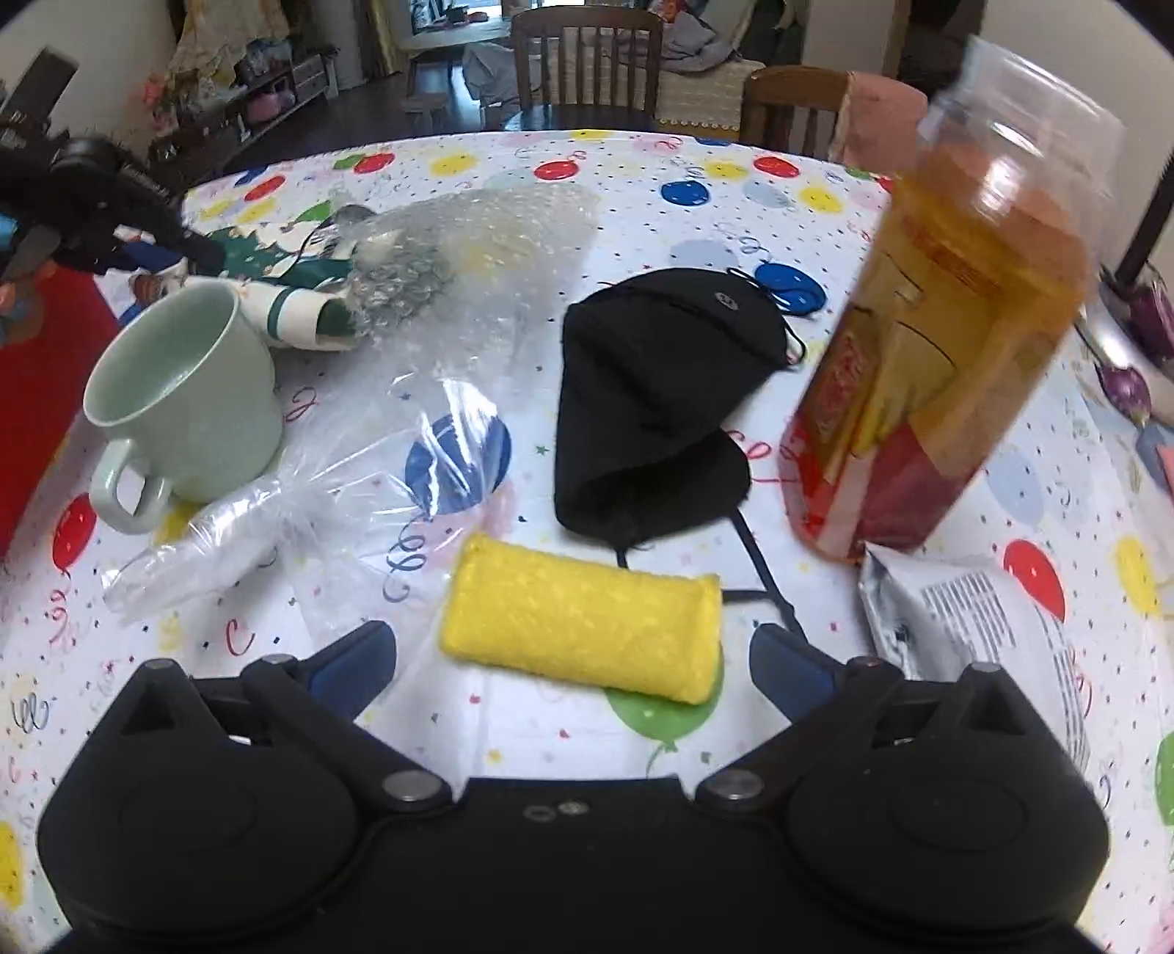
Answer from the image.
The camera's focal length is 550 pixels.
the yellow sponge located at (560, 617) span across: 38 millimetres
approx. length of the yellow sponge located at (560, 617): 88 millimetres
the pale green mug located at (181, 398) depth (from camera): 158 millimetres
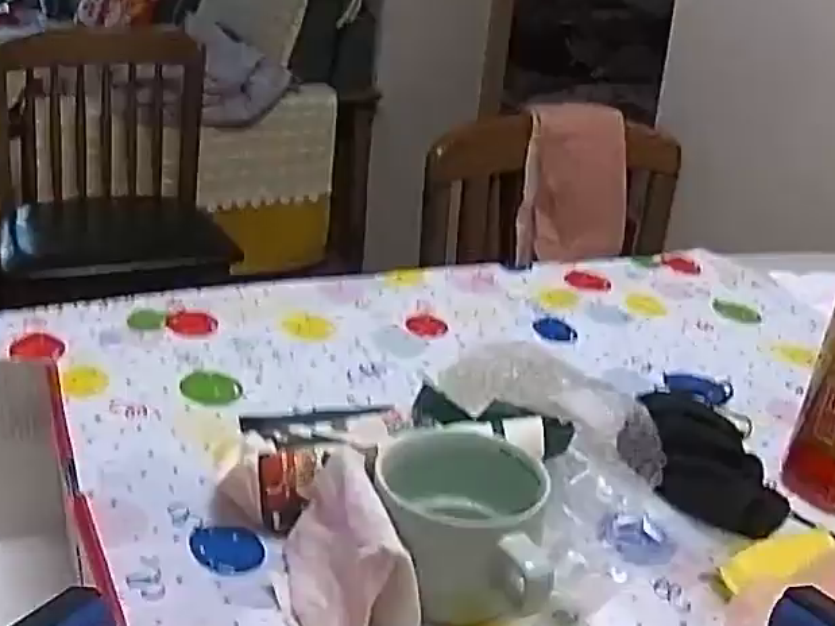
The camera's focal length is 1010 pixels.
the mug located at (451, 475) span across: 66 millimetres
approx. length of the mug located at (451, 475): 103 millimetres
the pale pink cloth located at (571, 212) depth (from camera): 1434 millimetres
